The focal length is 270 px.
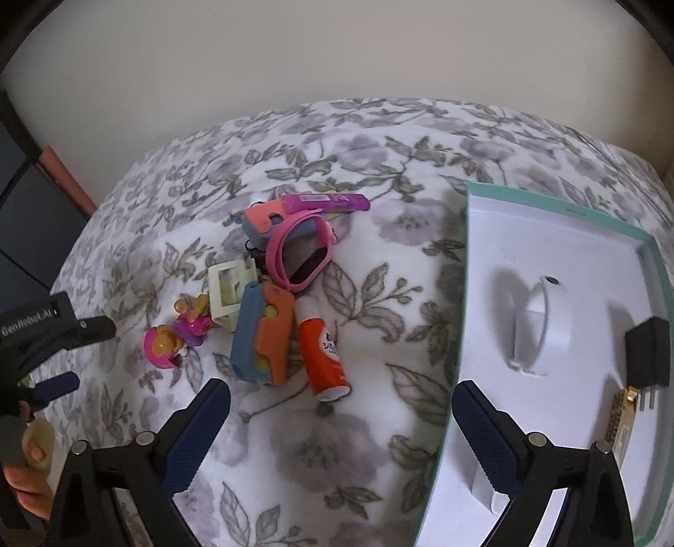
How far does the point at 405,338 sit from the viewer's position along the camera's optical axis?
181mm

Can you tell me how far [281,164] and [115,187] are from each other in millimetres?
608

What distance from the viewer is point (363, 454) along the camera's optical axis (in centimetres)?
14.4

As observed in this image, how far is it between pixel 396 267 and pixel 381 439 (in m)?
0.129

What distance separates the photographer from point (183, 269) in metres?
0.273

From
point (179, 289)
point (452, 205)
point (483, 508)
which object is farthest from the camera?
point (179, 289)

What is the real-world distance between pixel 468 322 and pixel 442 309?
22 millimetres

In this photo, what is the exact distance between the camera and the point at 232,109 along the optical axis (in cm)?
49.1

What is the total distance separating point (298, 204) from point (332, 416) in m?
0.163

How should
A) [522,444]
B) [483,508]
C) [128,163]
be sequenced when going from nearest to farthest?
[522,444]
[483,508]
[128,163]

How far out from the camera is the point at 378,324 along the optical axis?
0.191 meters

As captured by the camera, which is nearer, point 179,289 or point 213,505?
point 213,505

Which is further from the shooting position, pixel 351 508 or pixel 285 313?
pixel 285 313

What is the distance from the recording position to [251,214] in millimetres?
207

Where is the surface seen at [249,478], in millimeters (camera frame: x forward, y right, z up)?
(146, -63, -143)

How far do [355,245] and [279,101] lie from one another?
41.1 centimetres

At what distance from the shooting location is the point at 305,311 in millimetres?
191

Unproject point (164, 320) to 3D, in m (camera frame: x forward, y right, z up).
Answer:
(0.240, -0.179, -0.045)

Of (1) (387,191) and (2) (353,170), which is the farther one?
(2) (353,170)

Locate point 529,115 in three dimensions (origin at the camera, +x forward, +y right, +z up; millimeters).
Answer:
(308, 310, 270)

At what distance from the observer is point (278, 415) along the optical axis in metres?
0.170

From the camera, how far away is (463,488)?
115 mm
